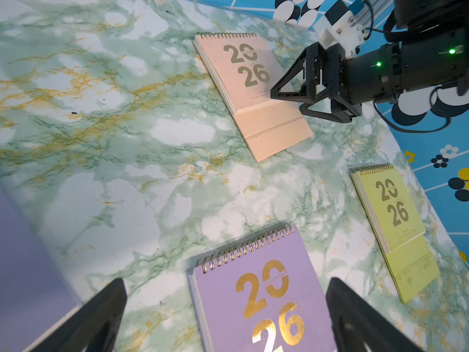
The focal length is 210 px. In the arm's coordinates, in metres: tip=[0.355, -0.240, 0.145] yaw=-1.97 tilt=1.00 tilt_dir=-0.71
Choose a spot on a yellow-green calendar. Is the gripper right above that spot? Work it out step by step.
Yellow-green calendar: pixel (385, 196)
Going straight down, the gripper lands at: (164, 284)
Gap right in the image ≈ 0.396 m
Gap up in the image ≈ 0.138 m
Image right, in the arm's axes = (cos(yaw), sin(yaw)) = (cos(-1.97), sin(-1.97)) = (-0.389, -0.921)
Image up, in the arm's axes = (-sin(yaw), cos(yaw)) = (0.921, -0.389)
Move = gap right × image right + gap up × image up = 0.396 × (-0.389, -0.921) + 0.138 × (0.921, -0.389) = (-0.027, -0.418) m
Goal = tip + move = (0.355, -0.240) + (-0.027, -0.418) = (0.328, -0.658) m
Length of the move = √((-0.027)² + (-0.418)²) = 0.419 m
Lined up (within 0.02 m)? 0.419 ≥ 0.02, so no
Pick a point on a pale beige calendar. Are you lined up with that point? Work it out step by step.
Pale beige calendar: pixel (242, 65)
Going straight down, the gripper lands at: (164, 284)
Gap right in the image ≈ 0.088 m
Gap up in the image ≈ 0.315 m
Image right, in the arm's axes = (cos(yaw), sin(yaw)) = (cos(-1.97), sin(-1.97)) = (-0.389, -0.921)
Image up, in the arm's axes = (-sin(yaw), cos(yaw)) = (0.921, -0.389)
Move = gap right × image right + gap up × image up = 0.088 × (-0.389, -0.921) + 0.315 × (0.921, -0.389) = (0.256, -0.204) m
Goal = tip + move = (0.355, -0.240) + (0.256, -0.204) = (0.611, -0.444) m
Length of the move = √(0.256² + (-0.204)²) = 0.327 m
Lined up (within 0.02 m)? 0.327 ≥ 0.02, so no
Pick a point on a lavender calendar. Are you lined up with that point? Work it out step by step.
Lavender calendar: pixel (260, 305)
Going straight down, the gripper lands at: (164, 284)
Gap right in the image ≈ 0.100 m
Gap up in the image ≈ -0.019 m
Image right, in the arm's axes = (cos(yaw), sin(yaw)) = (cos(-1.97), sin(-1.97)) = (-0.389, -0.921)
Image up, in the arm's axes = (-sin(yaw), cos(yaw)) = (0.921, -0.389)
Move = gap right × image right + gap up × image up = 0.100 × (-0.389, -0.921) + (-0.019) × (0.921, -0.389) = (-0.056, -0.085) m
Goal = tip + move = (0.355, -0.240) + (-0.056, -0.085) = (0.299, -0.325) m
Length of the move = √((-0.056)² + (-0.085)²) = 0.102 m
Lined up (within 0.02 m)? 0.102 ≥ 0.02, so no
